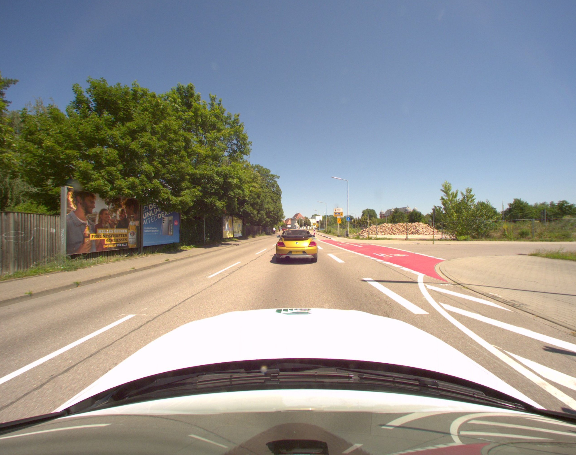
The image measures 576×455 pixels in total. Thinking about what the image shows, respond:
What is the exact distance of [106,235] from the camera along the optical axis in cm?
1015

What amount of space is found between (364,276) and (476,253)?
391 inches

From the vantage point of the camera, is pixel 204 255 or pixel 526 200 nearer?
pixel 204 255

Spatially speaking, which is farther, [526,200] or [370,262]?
[526,200]

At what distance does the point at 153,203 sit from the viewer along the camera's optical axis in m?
11.4

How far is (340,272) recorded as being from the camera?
7.52 meters

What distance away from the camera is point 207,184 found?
1638 centimetres

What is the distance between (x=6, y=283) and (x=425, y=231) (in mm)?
46534

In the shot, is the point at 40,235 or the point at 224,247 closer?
the point at 40,235

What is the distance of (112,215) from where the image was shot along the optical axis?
34.0ft

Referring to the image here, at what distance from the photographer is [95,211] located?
9633 mm

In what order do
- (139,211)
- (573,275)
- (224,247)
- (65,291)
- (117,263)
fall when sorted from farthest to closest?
(224,247), (139,211), (117,263), (573,275), (65,291)

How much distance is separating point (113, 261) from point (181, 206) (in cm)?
388

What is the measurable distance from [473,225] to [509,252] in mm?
12607

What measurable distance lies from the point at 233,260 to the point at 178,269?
257 cm

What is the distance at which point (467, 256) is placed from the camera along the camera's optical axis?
11.5 m

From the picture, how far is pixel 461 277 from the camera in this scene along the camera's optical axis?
6541 mm

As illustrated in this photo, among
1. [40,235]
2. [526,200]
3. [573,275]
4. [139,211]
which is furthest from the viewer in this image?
[526,200]

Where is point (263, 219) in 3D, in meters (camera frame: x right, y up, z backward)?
(-4.32, 1.39, -39.01)

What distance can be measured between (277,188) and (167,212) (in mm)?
36437

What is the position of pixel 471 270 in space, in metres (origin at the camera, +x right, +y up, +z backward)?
(6.29, -1.47, -7.44)

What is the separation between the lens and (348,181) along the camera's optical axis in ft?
104

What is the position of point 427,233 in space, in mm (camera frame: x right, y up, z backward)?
(24497, -1007, -38170)
